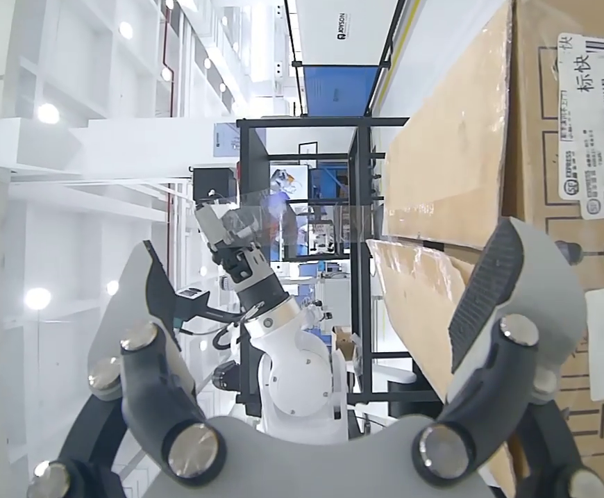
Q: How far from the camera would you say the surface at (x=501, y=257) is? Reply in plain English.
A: It's about 8.7 cm away.
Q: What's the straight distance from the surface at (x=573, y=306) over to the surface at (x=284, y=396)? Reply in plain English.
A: Around 38.7 cm.
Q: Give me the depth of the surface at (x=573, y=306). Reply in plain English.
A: It's roughly 7.5 cm from the lens.
